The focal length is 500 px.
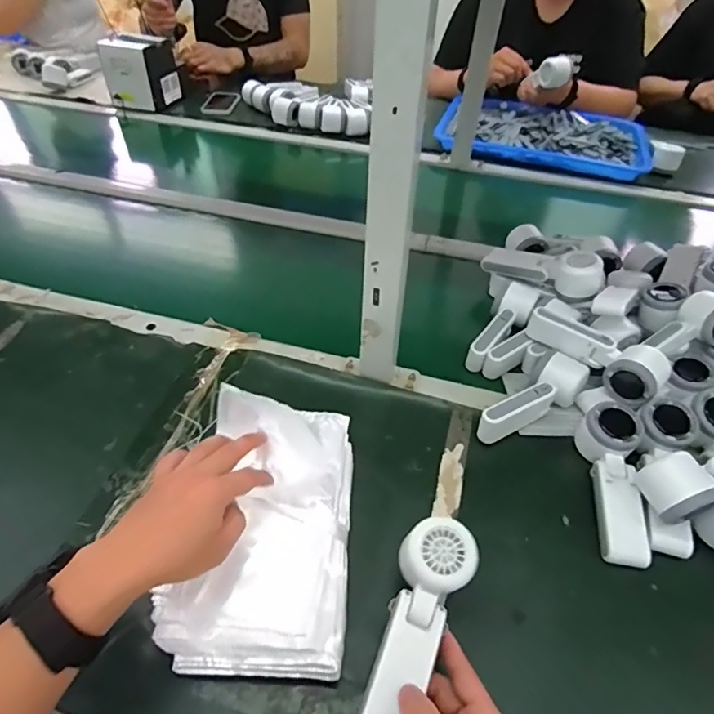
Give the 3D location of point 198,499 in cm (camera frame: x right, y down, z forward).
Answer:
(-12.0, 10.8, 38.0)

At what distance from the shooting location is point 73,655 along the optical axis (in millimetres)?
326

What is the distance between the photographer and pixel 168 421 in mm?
598

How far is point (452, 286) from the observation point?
124.0 cm

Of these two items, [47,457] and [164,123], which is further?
[164,123]

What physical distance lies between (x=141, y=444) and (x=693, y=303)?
2.302 ft

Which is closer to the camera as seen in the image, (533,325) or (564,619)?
(564,619)

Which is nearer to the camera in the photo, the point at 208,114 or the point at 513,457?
the point at 513,457

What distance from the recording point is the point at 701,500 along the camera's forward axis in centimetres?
45.7

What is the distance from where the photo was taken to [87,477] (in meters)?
0.546

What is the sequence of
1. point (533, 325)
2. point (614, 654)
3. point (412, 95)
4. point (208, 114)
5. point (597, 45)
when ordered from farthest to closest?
point (597, 45), point (208, 114), point (533, 325), point (614, 654), point (412, 95)

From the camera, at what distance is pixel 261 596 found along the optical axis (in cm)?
42.5

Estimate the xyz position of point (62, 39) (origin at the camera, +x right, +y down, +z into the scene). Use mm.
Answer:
(-956, -1030, 1634)

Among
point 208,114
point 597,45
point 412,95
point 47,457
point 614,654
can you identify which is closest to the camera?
point 412,95

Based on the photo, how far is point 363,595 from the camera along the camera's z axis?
1.591 ft

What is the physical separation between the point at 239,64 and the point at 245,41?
0.161m

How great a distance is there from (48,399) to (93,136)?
1558 millimetres

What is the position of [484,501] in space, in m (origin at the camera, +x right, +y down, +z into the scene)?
(0.137, 0.154, 0.539)

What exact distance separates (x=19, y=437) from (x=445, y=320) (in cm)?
92.7

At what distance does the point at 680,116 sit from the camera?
4.499 feet

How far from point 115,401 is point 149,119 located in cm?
97.4

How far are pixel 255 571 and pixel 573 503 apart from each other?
1.095 ft

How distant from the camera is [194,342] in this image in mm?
693
